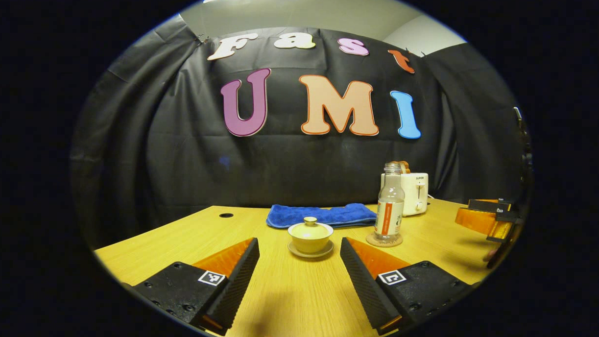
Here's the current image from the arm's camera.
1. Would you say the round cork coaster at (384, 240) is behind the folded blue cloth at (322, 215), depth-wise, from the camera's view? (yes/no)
no
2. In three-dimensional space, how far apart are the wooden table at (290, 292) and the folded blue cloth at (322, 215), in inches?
about 11.4 in
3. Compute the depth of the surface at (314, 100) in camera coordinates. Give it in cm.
about 56.0 cm
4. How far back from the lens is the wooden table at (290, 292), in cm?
about 14.9 cm
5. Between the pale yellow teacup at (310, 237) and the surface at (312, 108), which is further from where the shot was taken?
the surface at (312, 108)
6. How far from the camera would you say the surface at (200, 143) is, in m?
about 0.602 m
